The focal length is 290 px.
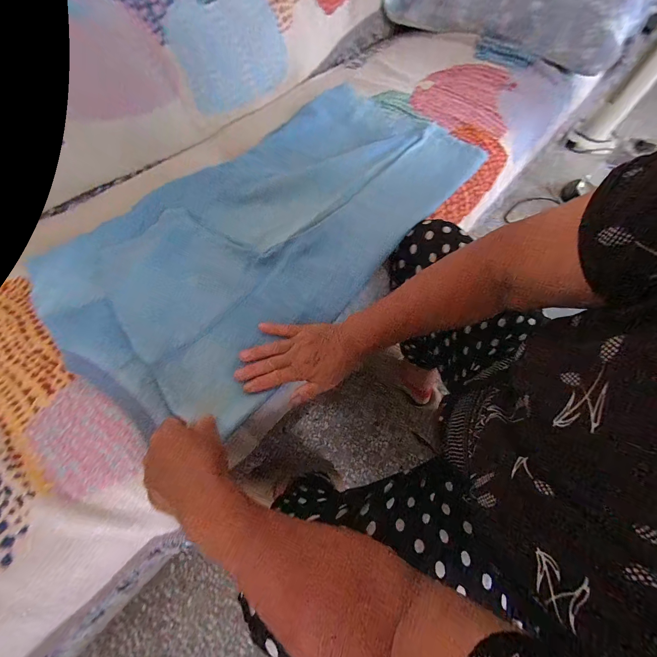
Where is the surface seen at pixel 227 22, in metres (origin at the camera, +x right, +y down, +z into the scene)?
(-0.226, -0.684, 0.644)

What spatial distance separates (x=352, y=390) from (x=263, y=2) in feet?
3.164

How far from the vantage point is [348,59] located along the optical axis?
861mm

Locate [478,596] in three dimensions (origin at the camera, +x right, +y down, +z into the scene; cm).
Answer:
(14.9, 26.7, 28.6)

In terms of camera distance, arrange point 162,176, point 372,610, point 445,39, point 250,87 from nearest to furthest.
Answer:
point 372,610
point 162,176
point 250,87
point 445,39

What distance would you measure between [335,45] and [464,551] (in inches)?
47.04

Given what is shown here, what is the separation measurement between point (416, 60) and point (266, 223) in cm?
81.1

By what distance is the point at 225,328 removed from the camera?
1.341ft

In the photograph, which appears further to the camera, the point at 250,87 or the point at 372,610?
the point at 250,87

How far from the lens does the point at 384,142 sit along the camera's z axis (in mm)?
607

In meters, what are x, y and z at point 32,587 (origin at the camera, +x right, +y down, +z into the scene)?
(-0.298, 0.261, 0.290)

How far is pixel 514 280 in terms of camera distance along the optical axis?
0.940ft

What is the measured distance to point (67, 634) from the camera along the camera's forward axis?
0.334 meters

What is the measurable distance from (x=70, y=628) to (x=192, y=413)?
0.279 metres

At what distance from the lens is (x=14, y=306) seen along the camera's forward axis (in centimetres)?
41.6

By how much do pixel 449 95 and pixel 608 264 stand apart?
69.7 cm

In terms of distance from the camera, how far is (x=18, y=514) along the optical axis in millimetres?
300

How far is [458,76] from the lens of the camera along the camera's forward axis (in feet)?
2.423

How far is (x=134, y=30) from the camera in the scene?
1.814ft

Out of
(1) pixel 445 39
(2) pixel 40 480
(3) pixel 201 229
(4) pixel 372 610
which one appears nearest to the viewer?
(4) pixel 372 610

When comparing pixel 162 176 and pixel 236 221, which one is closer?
pixel 236 221

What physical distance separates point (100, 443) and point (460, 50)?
1.224 m

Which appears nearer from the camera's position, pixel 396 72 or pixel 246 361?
pixel 246 361
